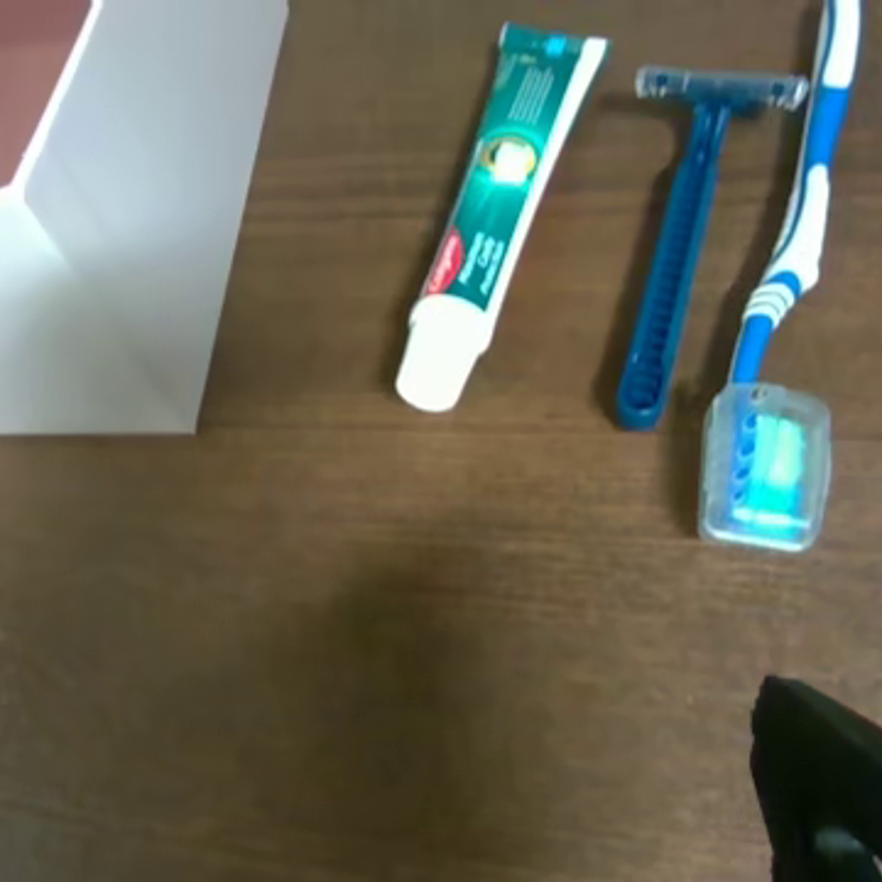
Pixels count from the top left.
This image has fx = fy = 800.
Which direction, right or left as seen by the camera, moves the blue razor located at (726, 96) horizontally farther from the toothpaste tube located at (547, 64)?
right
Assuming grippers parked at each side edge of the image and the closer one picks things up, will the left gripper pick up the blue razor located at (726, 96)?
no
